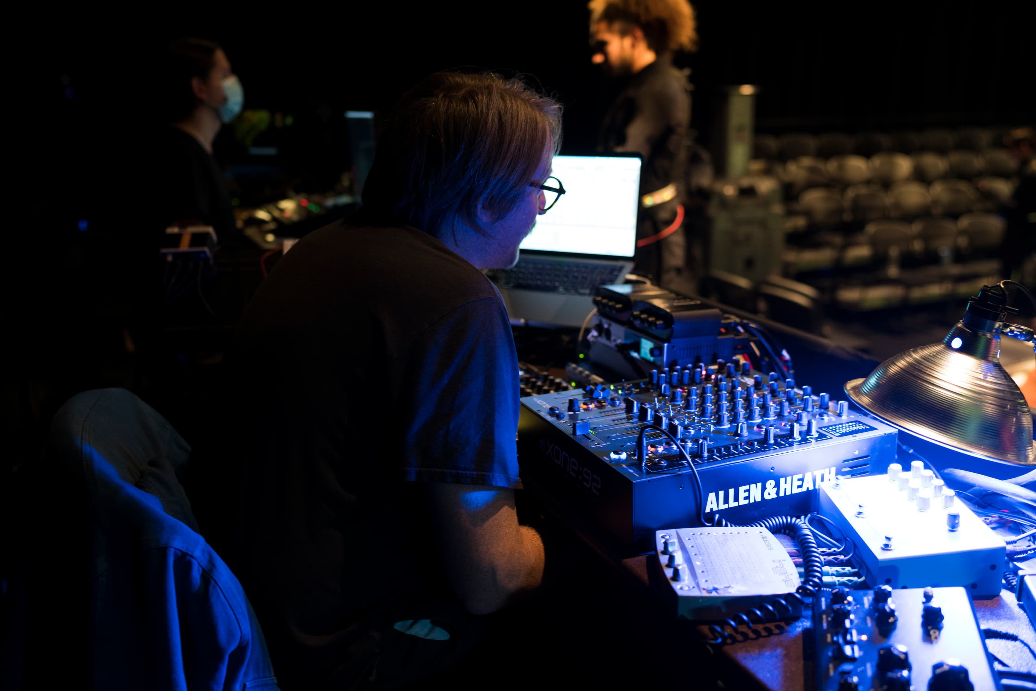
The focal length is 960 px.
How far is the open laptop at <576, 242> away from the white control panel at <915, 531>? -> Looks like 876 mm.
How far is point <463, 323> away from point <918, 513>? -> Looks like 507 mm.
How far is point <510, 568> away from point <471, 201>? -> Looks like 389 mm.
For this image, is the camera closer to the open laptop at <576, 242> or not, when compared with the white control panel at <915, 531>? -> No
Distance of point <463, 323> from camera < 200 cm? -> Yes
